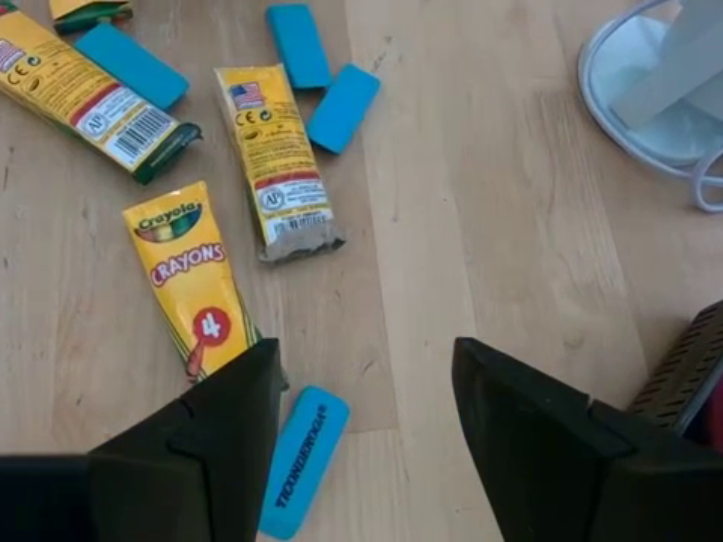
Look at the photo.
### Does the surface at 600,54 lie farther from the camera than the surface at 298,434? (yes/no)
yes

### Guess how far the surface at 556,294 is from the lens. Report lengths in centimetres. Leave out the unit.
26.6

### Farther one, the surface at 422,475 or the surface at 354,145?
surface at 354,145

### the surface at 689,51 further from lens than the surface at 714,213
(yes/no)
no

